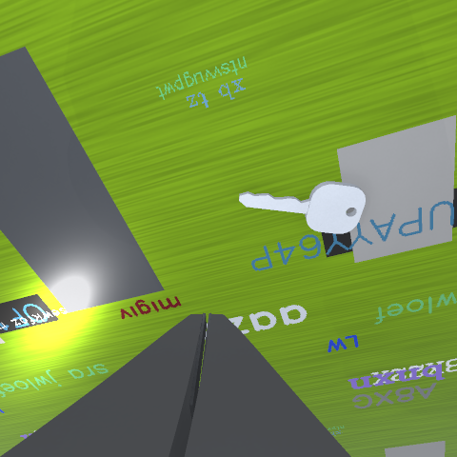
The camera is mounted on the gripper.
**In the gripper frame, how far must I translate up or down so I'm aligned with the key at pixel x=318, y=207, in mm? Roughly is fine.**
Up by 13 mm.

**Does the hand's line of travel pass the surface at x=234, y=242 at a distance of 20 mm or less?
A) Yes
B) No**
A)

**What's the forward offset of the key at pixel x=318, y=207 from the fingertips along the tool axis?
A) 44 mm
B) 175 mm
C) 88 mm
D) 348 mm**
A)

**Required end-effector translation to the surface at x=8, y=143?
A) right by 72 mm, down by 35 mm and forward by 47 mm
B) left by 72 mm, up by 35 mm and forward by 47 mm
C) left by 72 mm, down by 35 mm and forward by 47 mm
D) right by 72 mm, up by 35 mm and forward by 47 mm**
B)

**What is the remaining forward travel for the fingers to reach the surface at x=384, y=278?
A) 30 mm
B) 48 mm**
B)

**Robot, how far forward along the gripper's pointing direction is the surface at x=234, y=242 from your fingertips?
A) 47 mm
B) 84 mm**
A)

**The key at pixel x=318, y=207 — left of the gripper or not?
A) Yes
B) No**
B)

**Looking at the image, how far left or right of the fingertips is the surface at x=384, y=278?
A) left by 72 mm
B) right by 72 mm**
B)

